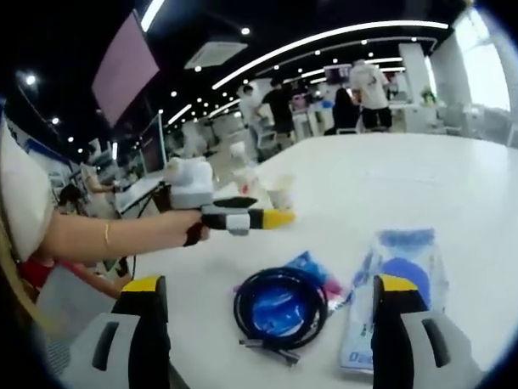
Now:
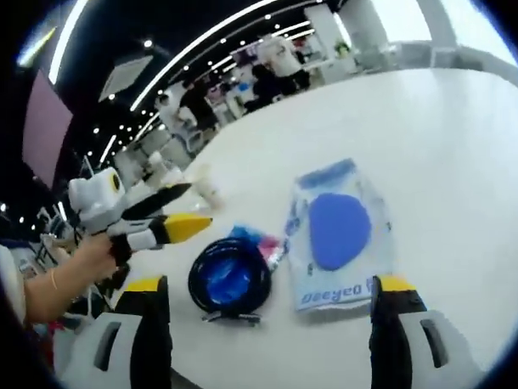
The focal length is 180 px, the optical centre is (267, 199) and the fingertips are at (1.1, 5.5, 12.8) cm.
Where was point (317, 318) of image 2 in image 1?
[356, 378]
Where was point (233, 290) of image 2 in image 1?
[280, 321]
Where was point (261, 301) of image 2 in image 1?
[304, 343]
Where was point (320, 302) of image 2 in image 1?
[365, 365]
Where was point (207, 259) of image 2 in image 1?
[263, 281]
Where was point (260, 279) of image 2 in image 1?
[312, 319]
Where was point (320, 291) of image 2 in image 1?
[367, 354]
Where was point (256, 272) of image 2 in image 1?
[310, 311]
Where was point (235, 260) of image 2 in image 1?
[293, 292]
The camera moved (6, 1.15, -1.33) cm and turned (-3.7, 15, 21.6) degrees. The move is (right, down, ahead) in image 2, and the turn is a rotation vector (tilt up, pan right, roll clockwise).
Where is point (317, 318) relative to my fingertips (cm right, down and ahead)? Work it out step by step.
Match in image 1: (356, 378)
Lens distortion: too large to triangulate
Depth by eye ≈ 14.4 cm
Right of the camera ≈ 4.8 cm
Down from the camera ≈ 11.7 cm
Offset = (right, down, depth) - fingertips = (4.8, 11.7, 14.4) - (1.1, 5.5, 12.8) = (3.7, 6.2, 1.6) cm
If I closed now, would that point be between the fingertips? no
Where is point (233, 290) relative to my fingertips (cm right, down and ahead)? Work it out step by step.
Match in image 1: (280, 321)
Lens distortion: too large to triangulate
Depth by eye ≈ 20.7 cm
Right of the camera ≈ -4.3 cm
Down from the camera ≈ 11.5 cm
Offset = (right, down, depth) - fingertips = (-4.3, 11.5, 20.7) - (1.1, 5.5, 12.8) = (-5.4, 6.0, 7.9) cm
If I closed now, would that point be between the fingertips? no
